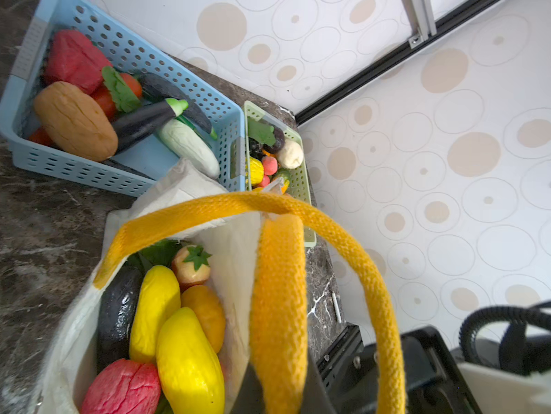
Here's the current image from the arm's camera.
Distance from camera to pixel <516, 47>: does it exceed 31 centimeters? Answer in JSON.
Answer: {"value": true}
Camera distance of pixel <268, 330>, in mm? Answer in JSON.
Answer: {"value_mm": 66}
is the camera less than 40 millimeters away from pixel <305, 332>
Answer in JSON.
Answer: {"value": false}
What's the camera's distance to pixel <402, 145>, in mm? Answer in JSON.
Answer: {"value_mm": 689}
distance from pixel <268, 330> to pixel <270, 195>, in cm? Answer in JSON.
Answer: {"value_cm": 4.3}
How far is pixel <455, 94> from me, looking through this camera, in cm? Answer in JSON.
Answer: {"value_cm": 60.6}
